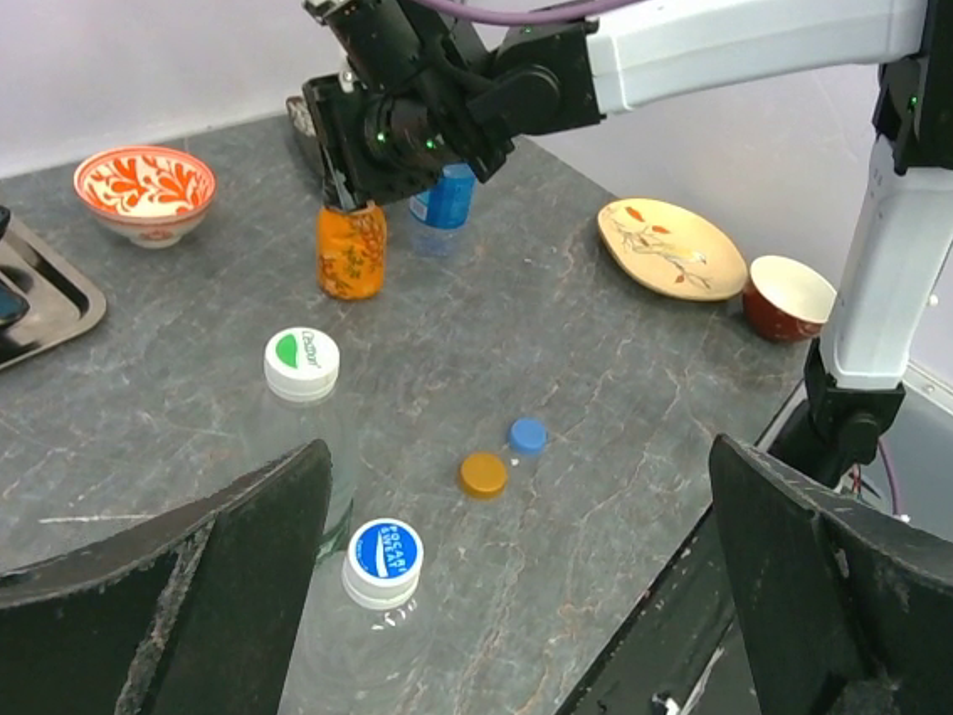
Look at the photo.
(1) Farther one, the orange bottle near (352, 239) or the plate near (676, 253)?
Solution: the plate
(2) How far is the red bowl near (789, 300) from me, looking through this camera in cm?
Solution: roughly 80.5 cm
(3) The cap near (303, 354) is how far from the camera in cm?
Solution: roughly 29.2 cm
